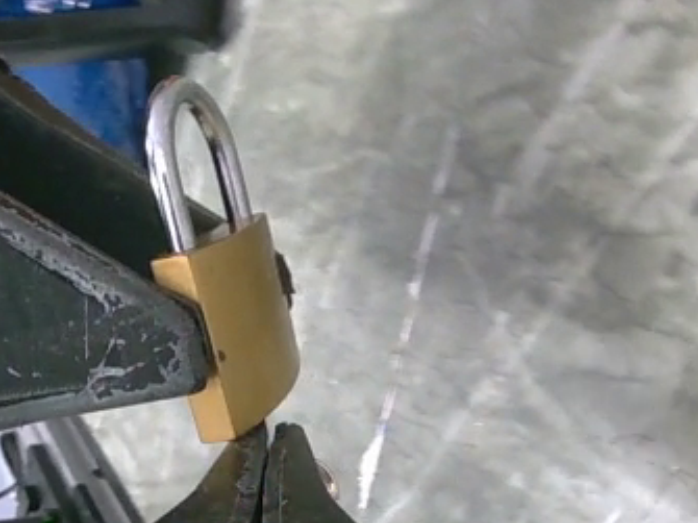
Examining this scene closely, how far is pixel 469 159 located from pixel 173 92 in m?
0.094

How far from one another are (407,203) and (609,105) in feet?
0.219

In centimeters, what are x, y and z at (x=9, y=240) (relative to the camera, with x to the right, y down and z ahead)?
(-5.1, -0.3, 12.1)

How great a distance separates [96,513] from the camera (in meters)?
0.448

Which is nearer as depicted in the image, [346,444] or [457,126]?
[457,126]

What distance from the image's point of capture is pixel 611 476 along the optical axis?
16.4 centimetres

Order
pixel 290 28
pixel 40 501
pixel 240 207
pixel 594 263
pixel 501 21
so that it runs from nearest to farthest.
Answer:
pixel 240 207 → pixel 594 263 → pixel 501 21 → pixel 290 28 → pixel 40 501

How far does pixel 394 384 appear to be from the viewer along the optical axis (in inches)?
8.86

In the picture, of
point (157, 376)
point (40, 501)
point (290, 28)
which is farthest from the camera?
point (40, 501)

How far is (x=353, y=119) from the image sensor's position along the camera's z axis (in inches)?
9.85

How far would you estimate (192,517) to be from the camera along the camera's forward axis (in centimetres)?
9.4

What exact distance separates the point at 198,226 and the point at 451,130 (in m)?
0.081

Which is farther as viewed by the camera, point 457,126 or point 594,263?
point 457,126

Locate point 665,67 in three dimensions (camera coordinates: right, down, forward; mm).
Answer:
(60, -36, 162)

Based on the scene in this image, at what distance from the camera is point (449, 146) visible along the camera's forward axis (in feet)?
0.698

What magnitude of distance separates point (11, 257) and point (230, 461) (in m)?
0.046

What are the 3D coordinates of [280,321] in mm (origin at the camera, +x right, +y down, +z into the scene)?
(-12, 11, 143)

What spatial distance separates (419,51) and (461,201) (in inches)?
1.80

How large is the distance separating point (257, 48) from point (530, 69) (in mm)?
140

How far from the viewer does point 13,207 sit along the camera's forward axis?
0.123 metres

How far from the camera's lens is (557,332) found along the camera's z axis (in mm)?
179

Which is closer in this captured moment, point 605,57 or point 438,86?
point 605,57

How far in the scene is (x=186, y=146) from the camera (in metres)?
0.356
